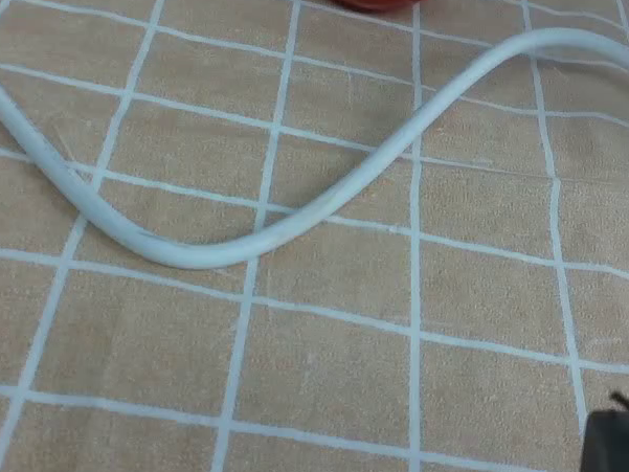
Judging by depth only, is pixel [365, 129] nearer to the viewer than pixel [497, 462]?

No

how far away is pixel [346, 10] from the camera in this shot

36.3 cm

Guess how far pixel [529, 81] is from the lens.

36.5 cm

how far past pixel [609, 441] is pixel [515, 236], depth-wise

19.9 cm

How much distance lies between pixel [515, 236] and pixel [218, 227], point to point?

9.8 cm

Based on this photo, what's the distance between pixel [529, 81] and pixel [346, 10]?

7.6 cm

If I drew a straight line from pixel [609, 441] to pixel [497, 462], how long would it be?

14.1 cm

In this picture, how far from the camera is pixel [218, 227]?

26.8 cm

